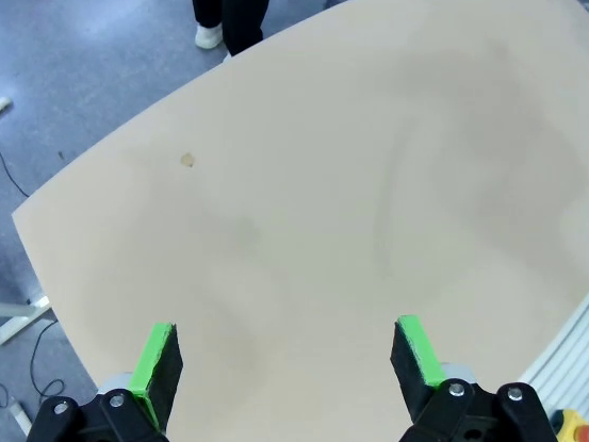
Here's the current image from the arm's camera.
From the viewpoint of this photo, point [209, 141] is 48.7 cm away.
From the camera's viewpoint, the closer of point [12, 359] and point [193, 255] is point [193, 255].
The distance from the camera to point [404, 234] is 47.0 cm.
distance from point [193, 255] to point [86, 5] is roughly 192.4 cm
